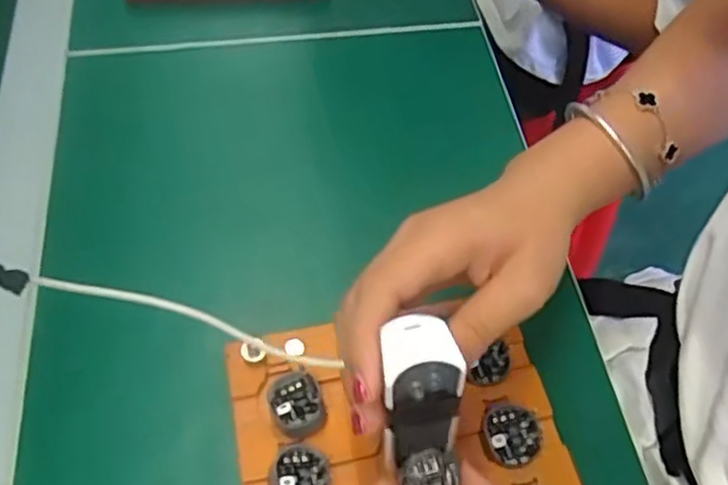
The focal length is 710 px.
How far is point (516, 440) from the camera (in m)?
0.332
